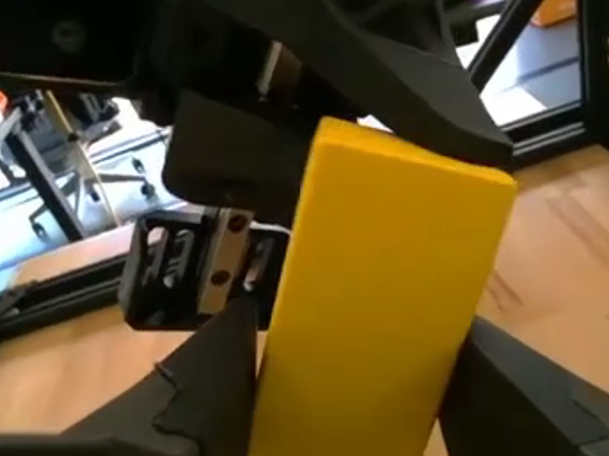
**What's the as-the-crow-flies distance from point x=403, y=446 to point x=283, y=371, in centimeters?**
2.4 cm.

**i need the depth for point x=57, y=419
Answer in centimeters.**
53.8 cm.

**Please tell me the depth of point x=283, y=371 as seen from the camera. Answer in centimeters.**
9.0 cm.

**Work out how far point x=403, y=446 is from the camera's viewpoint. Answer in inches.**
3.7 in.

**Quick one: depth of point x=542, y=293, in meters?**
0.489 m.

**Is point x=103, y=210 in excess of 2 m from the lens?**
Yes.

